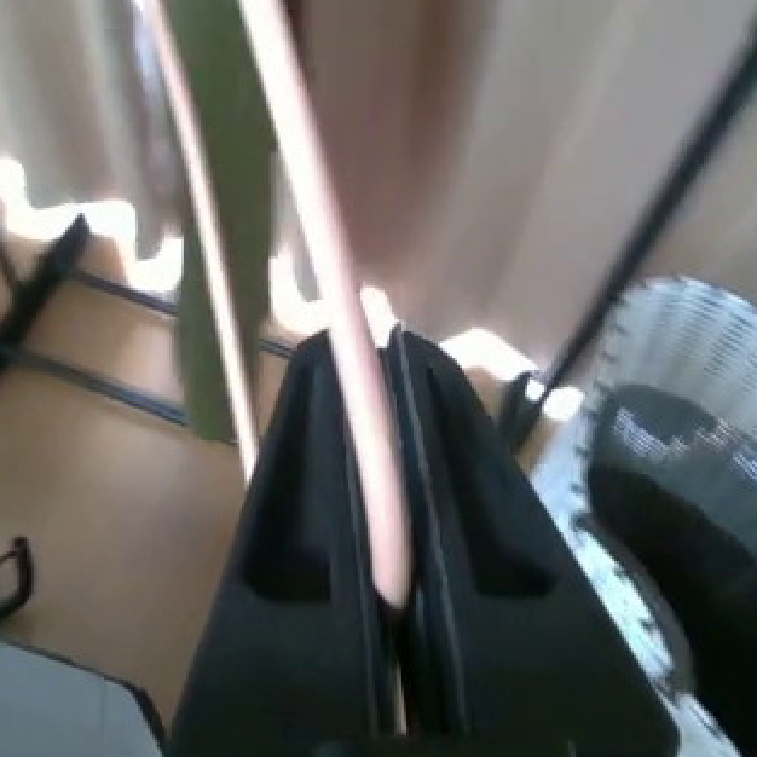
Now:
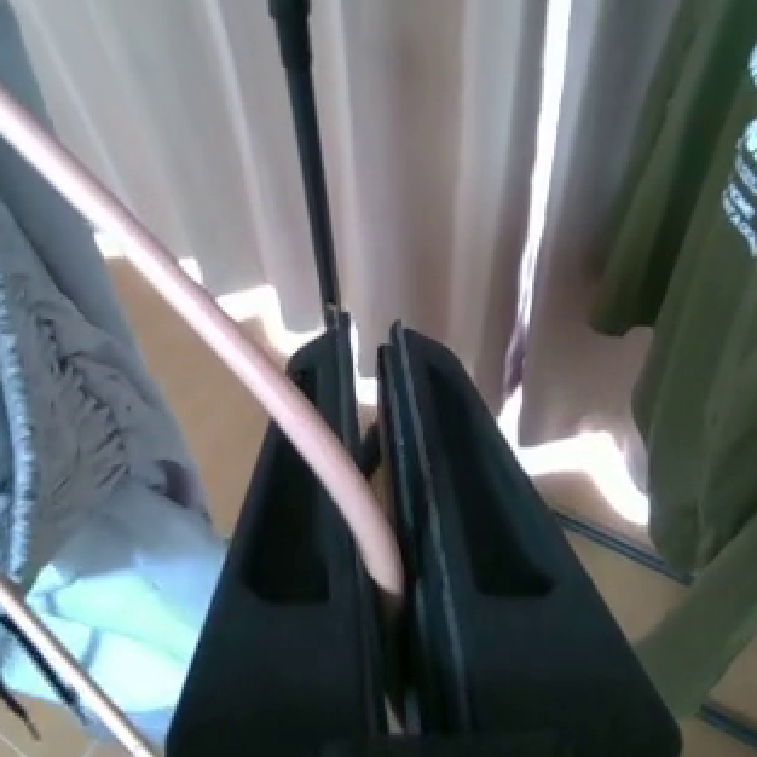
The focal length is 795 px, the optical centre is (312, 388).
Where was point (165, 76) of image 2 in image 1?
out of view
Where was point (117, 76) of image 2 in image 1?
out of view
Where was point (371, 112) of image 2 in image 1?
out of view
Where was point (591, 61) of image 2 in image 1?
out of view
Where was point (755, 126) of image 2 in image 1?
out of view
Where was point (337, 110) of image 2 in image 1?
out of view
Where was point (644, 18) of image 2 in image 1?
out of view
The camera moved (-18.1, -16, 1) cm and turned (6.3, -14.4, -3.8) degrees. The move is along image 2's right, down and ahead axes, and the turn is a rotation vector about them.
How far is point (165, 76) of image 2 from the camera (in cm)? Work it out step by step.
Same point in image 1: out of view, so can't triangulate
Estimated depth ≈ 97.6 cm
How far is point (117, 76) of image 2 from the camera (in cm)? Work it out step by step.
Same point in image 1: out of view, so can't triangulate
Estimated depth ≈ 97.1 cm
